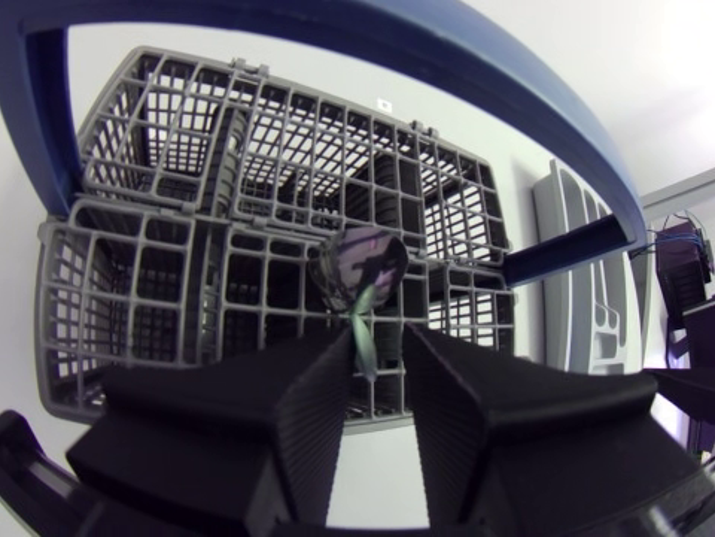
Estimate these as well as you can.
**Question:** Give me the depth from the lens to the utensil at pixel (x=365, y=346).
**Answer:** approx. 10.5cm

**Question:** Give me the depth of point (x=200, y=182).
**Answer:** approx. 10.8cm

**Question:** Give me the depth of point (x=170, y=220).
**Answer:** approx. 10.0cm

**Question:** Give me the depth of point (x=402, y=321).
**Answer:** approx. 13.8cm

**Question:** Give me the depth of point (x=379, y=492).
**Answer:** approx. 23.8cm

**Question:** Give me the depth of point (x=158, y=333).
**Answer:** approx. 19.2cm

